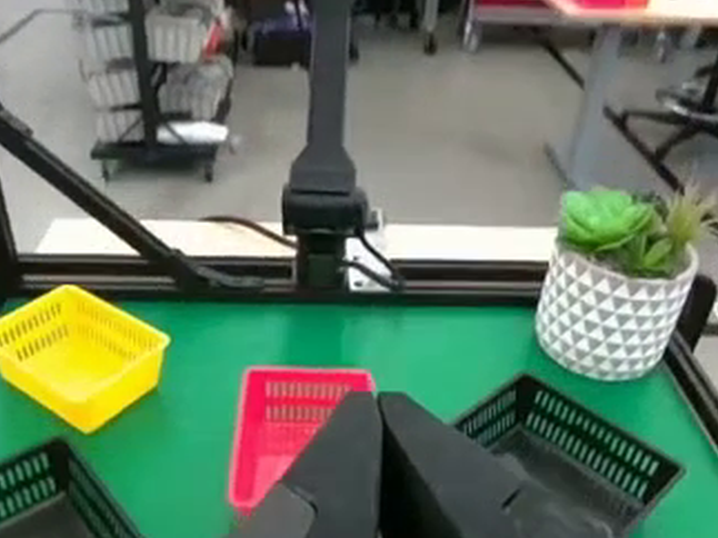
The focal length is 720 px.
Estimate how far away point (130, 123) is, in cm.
268.6
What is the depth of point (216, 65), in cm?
297.6
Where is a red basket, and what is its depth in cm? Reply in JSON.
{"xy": [292, 396], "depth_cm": 63.1}
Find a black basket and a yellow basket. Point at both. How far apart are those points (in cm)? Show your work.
Black basket: at (30, 514), depth ≈ 55.8 cm
Yellow basket: at (74, 352), depth ≈ 71.5 cm
Offset in the image plane ≈ 11.5 cm
Depth offset = 71.5 − 55.8 = 15.7 cm
Straight-line distance = √(offset in the image plane² + depth offset²) = √(11.5² + 15.7²) = 19.5 cm
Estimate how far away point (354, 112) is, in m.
3.325
